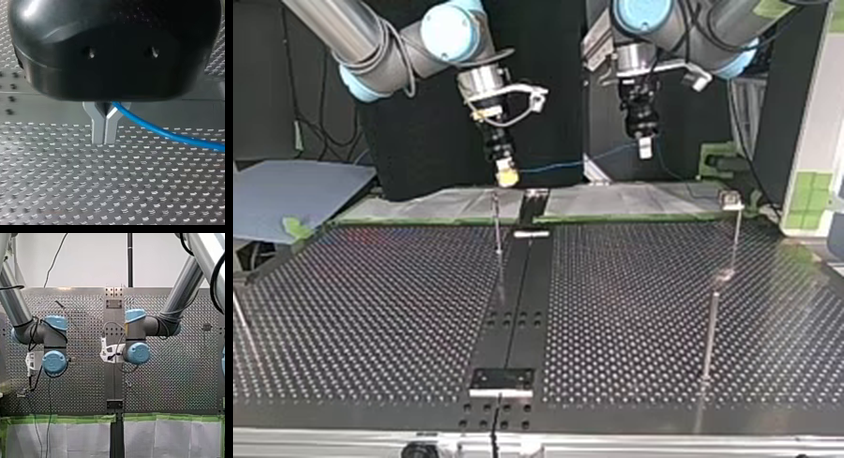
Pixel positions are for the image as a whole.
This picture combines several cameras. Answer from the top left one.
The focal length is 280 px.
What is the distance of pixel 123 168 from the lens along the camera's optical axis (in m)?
0.462

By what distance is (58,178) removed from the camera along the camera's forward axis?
43.4 centimetres

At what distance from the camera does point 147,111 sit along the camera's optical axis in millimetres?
535

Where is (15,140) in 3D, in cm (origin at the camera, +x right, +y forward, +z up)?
(-16.2, 46.2, -4.6)

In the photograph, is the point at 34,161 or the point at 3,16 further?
the point at 3,16

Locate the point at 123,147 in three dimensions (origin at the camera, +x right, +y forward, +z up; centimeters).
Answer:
(1.8, 48.5, -6.0)

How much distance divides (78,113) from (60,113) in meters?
0.032

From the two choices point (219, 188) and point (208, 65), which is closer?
point (219, 188)

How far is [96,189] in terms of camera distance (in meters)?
0.433

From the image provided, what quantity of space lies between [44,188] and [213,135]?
30.6 centimetres

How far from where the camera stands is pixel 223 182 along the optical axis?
470 mm

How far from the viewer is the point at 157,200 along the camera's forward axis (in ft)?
1.432

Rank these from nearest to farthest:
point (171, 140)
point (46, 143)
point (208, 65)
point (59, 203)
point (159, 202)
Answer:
point (59, 203) < point (159, 202) < point (46, 143) < point (171, 140) < point (208, 65)

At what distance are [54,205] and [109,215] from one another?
0.080m

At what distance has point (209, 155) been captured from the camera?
1.637 feet

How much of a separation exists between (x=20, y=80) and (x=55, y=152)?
174 millimetres

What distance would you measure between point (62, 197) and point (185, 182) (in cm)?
19.4

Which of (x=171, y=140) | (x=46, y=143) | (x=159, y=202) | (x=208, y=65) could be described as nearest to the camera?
(x=159, y=202)

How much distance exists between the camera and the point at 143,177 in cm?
45.6

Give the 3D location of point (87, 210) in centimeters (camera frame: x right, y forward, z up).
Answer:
(-3.6, 41.2, -14.4)

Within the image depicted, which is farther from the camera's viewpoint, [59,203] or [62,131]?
[62,131]

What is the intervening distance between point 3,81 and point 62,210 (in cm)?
27.7

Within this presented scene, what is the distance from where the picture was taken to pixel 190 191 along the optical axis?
45.3 centimetres
